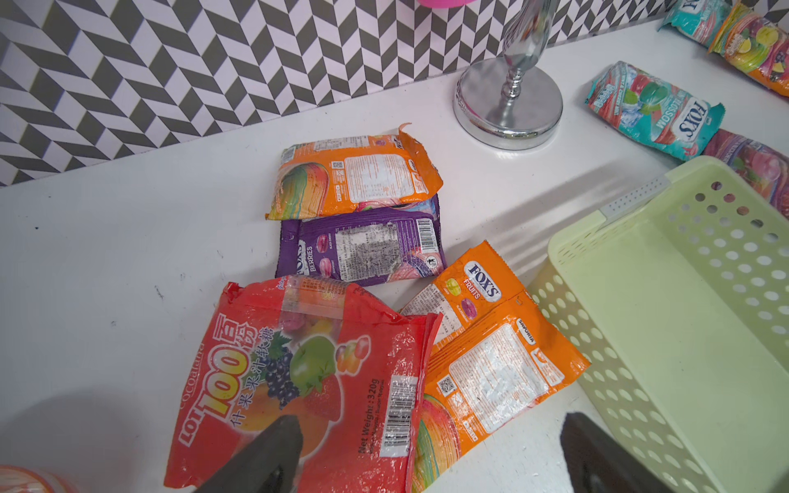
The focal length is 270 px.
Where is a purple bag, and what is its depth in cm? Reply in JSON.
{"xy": [371, 247], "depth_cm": 27.3}
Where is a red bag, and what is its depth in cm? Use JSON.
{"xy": [308, 350], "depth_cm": 20.5}
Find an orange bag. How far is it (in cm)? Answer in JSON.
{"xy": [346, 175], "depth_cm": 27.7}
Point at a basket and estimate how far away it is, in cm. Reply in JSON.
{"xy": [661, 283], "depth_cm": 28.5}
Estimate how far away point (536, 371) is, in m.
0.227
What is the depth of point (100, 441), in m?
0.219
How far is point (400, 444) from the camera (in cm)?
18.7
